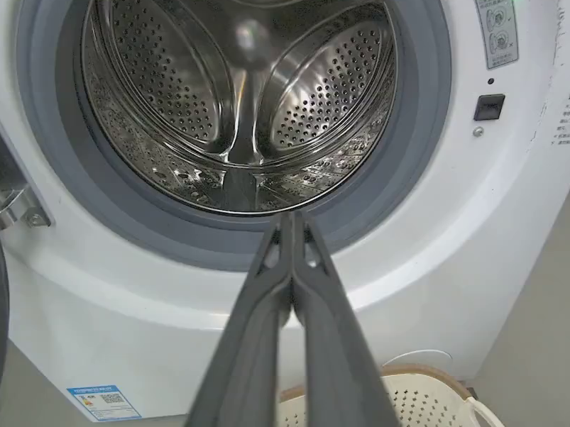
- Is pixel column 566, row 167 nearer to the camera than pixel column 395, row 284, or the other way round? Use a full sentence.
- Of pixel column 395, row 284 and pixel column 566, row 167, nearest the camera position is pixel column 566, row 167.
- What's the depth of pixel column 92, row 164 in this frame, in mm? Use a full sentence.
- The range from the camera to pixel column 92, row 164 is 319 mm.
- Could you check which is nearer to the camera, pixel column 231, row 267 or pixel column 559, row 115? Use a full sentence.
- Between pixel column 231, row 267 and pixel column 559, row 115, the one closer to the camera is pixel column 559, row 115.
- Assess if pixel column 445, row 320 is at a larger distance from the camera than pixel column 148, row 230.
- yes
